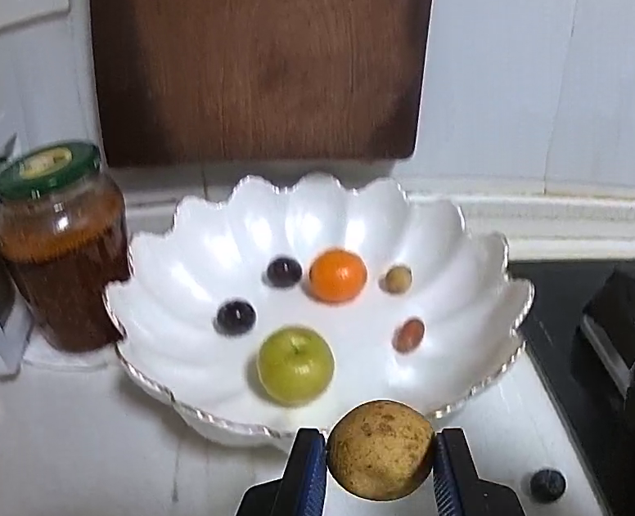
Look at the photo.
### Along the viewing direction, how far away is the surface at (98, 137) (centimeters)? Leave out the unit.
42.3

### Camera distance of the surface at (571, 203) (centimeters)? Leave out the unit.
47.6

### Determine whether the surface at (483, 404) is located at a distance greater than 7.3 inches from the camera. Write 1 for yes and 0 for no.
1

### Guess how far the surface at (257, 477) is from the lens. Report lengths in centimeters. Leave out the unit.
27.5

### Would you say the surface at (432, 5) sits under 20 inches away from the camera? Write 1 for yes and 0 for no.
1

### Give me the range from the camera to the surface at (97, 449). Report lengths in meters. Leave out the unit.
0.289

